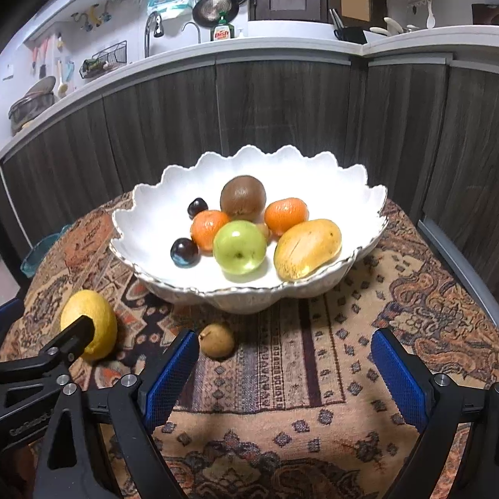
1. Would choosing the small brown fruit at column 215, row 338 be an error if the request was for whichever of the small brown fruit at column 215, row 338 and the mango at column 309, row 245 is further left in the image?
no
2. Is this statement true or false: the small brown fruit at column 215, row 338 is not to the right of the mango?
true
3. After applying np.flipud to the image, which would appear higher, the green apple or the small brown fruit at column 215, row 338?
the small brown fruit
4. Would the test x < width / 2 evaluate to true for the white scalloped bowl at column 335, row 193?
no
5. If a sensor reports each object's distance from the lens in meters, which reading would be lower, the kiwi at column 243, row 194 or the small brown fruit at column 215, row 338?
the small brown fruit
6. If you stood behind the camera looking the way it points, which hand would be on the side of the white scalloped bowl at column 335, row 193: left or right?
right
